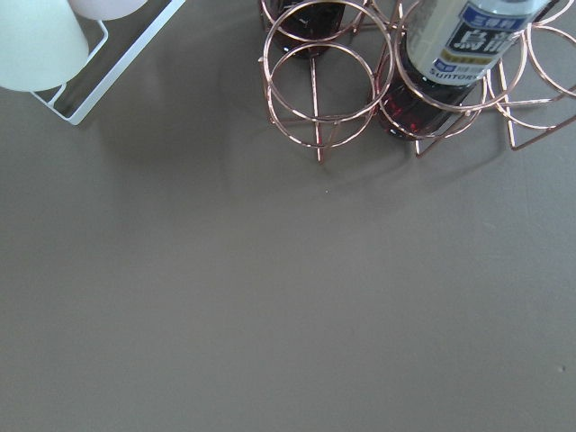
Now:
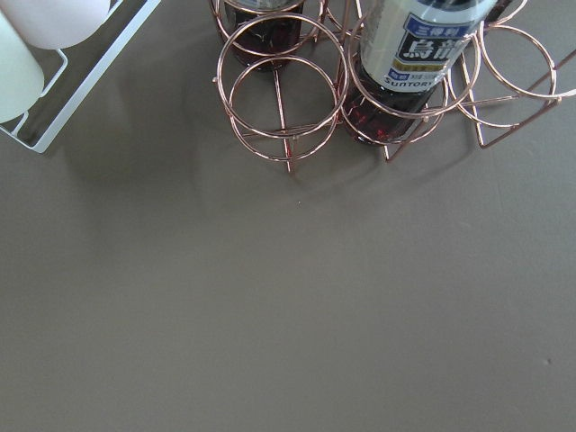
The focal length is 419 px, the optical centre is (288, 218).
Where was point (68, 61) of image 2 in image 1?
[109, 35]
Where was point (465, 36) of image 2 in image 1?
[517, 30]
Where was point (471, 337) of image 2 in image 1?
[489, 337]
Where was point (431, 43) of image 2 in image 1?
[484, 34]
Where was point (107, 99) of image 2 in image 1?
[144, 76]
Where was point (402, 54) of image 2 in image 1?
[453, 44]
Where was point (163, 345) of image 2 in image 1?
[183, 322]
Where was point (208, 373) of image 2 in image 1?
[226, 353]
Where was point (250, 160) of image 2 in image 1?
[281, 146]
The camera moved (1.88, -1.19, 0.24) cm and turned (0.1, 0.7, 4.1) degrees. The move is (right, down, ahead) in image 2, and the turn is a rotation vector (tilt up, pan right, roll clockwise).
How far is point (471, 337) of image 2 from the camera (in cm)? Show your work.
Same point in image 1: (489, 337)
Lens distortion: small
Without the rotation = (489, 337) rotated by (-0.1, -0.7, -4.1) degrees = (491, 323)
Parallax in x = 491 - 471 = 20 px
Pixels from centre = 491 - 288 = 203 px
Depth = (focal length * move right - pixels from centre * move ahead) / parallax = (419 * 1.88 - 203 * 0.24) / 20 = (787.72 - 48.72) / 20 = 739 / 20 = 37.0 cm
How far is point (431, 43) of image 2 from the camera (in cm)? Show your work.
Same point in image 1: (484, 34)
Lens distortion: small
Without the rotation = (484, 34) rotated by (-0.1, -0.7, -4.1) degrees = (464, 23)
Parallax in x = 464 - 431 = 33 px
Pixels from centre = 464 - 288 = 176 px
Depth = (focal length * move right - pixels from centre * move ahead) / parallax = (419 * 1.88 - 176 * 0.24) / 33 = (787.72 - 42.24) / 33 = 745.48 / 33 = 22.6 cm
